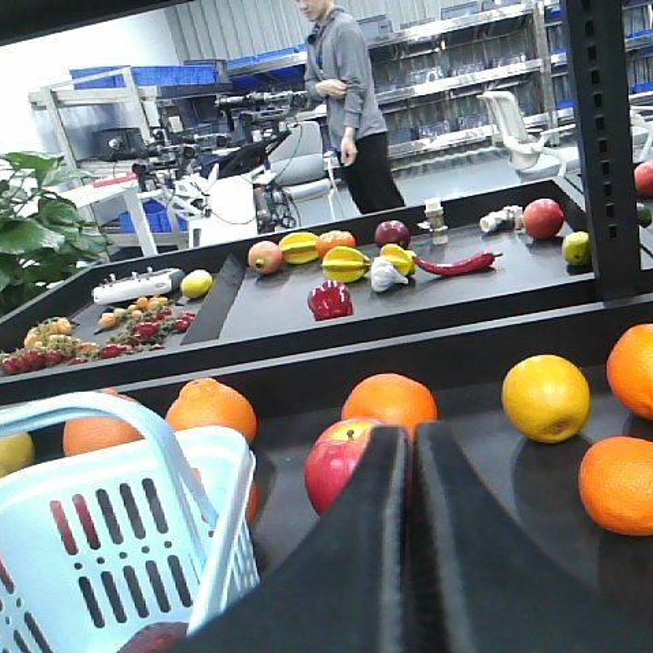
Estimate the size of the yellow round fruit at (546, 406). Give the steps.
Real size ≈ 8.5 cm
Edges: (546, 354), (546, 442)
Size in pixels = 442 − 354 = 88 px
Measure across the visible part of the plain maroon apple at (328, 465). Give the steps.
Real size ≈ 8.2 cm
Edges: (309, 498), (357, 417)
Size in pixels = √((357 − 309)² + (498 − 417)²) = 94 px
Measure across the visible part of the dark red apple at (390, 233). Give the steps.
Real size ≈ 7.7 cm
Edges: (374, 233), (410, 233)
Size in pixels = 410 − 374 = 36 px
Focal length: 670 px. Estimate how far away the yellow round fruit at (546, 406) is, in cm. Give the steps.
Depth = focal length × real size ÷ size in pixels = 670 × 8.5 ÷ 88 = 64.7 cm
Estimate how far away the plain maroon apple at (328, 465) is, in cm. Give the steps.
Depth = focal length × real size ÷ size in pixels = 670 × 8.2 ÷ 94 = 58.4 cm
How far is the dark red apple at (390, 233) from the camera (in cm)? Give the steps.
Depth = focal length × real size ÷ size in pixels = 670 × 7.7 ÷ 36 = 143.3 cm
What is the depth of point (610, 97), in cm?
74.1
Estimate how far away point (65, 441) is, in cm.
78.2
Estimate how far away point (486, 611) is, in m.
0.065
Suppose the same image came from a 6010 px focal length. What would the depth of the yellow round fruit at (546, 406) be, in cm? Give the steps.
Depth = focal length × real size ÷ size in pixels = 6010 × 8.5 ÷ 88 = 580.5 cm
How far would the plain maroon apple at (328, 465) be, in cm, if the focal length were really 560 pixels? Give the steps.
Depth = focal length × real size ÷ size in pixels = 560 × 8.2 ÷ 94 = 48.9 cm
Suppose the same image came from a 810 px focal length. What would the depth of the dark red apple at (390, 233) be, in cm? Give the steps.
Depth = focal length × real size ÷ size in pixels = 810 × 7.7 ÷ 36 = 173.2 cm
